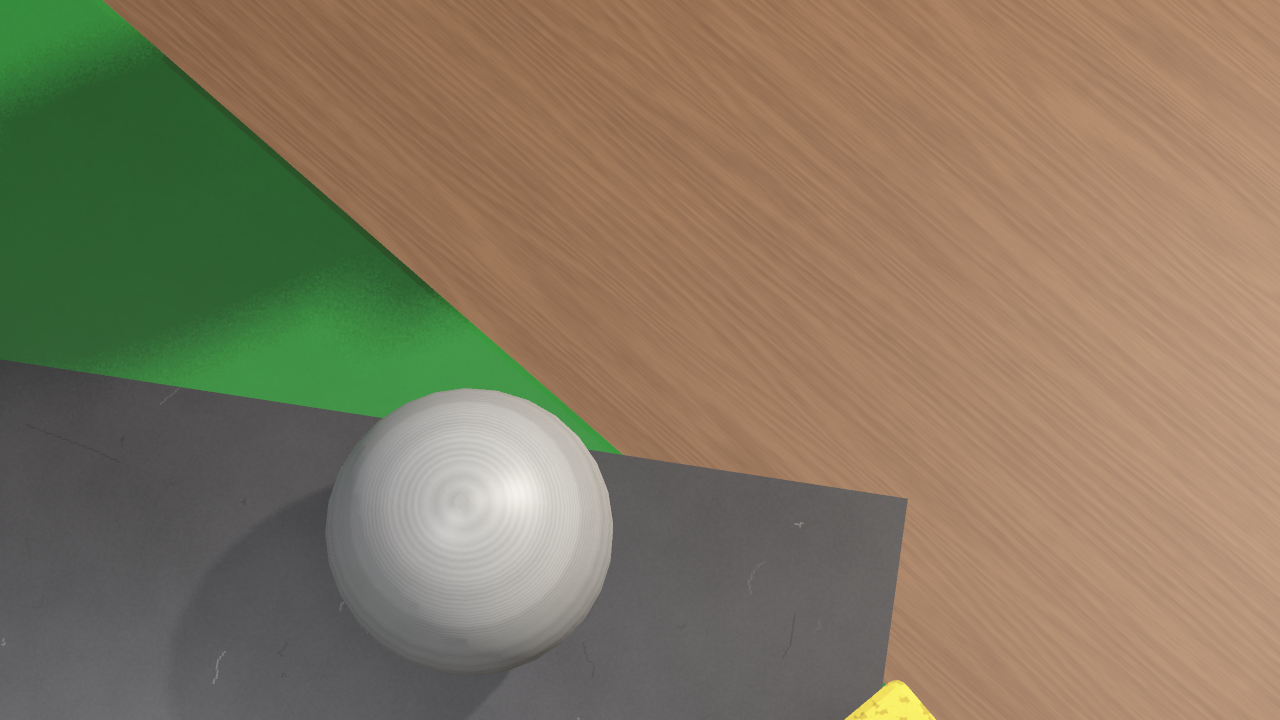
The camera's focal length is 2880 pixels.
teleop here, will the ball fit between the pads at 100 millimeters open? (yes/no) -> Yes.
Could you estimate how far the ball is from the camera? -> Roughly 637 millimeters.
